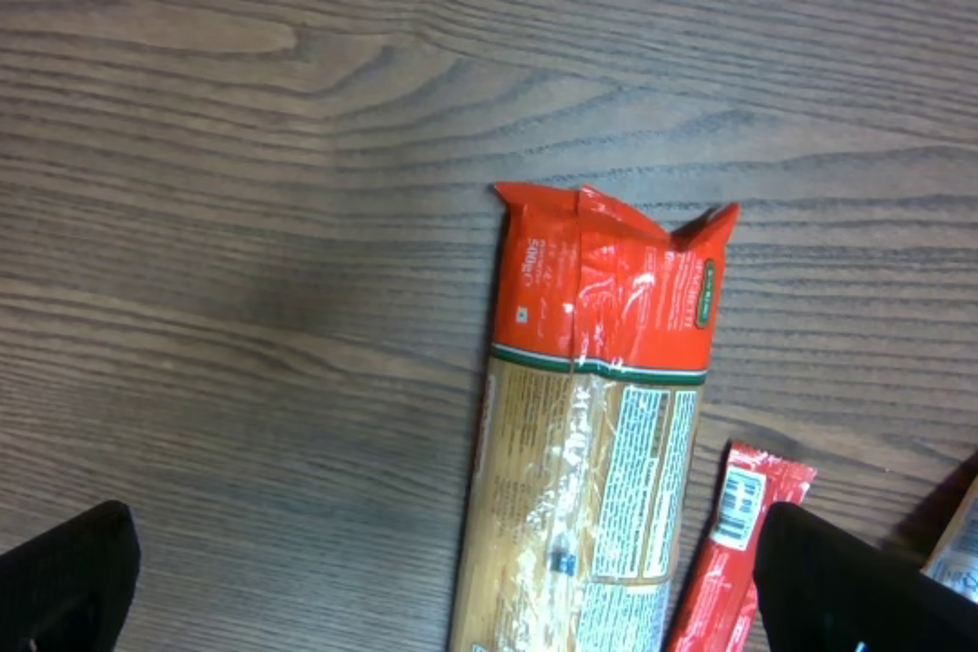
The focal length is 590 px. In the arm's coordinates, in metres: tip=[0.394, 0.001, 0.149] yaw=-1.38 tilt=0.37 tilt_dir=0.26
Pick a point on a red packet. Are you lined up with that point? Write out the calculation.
Red packet: pixel (765, 480)
Spot straight below the gripper: (445, 375)
Error right in the image ≈ 0.136 m
Error up in the image ≈ -0.043 m
Image right, in the arm's axes = (cos(yaw), sin(yaw)) = (cos(-1.38), sin(-1.38)) = (0.190, -0.982)
Image up, in the arm's axes = (-sin(yaw), cos(yaw)) = (0.982, 0.190)
Move = error right × image right + error up × image up = 0.136 × (0.190, -0.982) + (-0.043) × (0.982, 0.190) = (-0.016, -0.142) m
New position = tip + move = (0.394, 0.001) + (-0.016, -0.142) = (0.378, -0.141) m
Length of the move = √((-0.016)² + (-0.142)²) = 0.143 m
Lined up (within 0.02 m)? 0.143 ≥ 0.02, so no
